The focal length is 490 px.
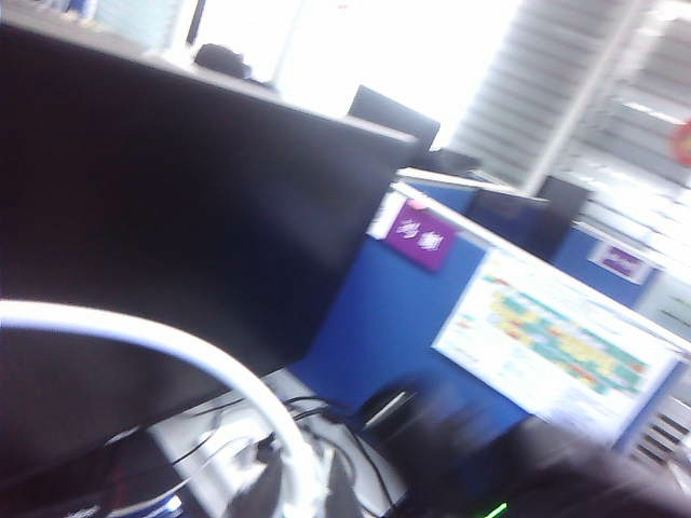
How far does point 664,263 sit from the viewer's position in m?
1.718

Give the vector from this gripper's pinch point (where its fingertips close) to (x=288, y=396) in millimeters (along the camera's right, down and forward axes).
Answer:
(-117, 223, 842)

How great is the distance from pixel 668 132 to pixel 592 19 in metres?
0.507

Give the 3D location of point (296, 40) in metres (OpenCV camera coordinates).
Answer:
(-0.304, -1.145, 2.560)

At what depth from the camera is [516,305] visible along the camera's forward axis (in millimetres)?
774

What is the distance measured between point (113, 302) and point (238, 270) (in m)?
0.125

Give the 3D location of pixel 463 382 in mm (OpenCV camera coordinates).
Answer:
(183, 206, 826)

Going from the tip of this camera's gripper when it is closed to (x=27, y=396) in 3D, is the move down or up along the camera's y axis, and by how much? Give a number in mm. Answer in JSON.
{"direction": "down", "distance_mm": 64}

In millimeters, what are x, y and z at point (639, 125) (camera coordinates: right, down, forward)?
(1015, -480, 1755)

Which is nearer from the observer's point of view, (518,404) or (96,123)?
(96,123)

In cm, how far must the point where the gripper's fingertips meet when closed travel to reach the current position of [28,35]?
25.0

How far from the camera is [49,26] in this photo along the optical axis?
0.243 metres

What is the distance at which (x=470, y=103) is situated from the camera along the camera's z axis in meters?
2.079

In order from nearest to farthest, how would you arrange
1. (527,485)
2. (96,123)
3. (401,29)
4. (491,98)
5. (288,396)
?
(527,485) < (96,123) < (288,396) < (491,98) < (401,29)

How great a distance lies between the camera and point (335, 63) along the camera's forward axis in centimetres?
243.8

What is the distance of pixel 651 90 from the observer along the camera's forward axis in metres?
1.731

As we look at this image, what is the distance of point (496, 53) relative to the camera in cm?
201.6

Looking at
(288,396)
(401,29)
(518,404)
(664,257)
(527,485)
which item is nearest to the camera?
(527,485)

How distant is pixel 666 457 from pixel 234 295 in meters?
1.840

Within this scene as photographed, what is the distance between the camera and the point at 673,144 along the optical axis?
1.703 m

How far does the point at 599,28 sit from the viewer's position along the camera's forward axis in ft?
5.941

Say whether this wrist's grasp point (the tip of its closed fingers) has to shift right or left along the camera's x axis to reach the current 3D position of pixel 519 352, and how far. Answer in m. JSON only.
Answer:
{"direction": "right", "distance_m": 0.270}

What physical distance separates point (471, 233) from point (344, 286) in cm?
26.5

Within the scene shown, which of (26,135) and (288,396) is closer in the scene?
(26,135)

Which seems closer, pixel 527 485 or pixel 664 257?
pixel 527 485

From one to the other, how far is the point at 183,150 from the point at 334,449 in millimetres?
670

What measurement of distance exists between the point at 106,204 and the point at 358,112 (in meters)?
1.121
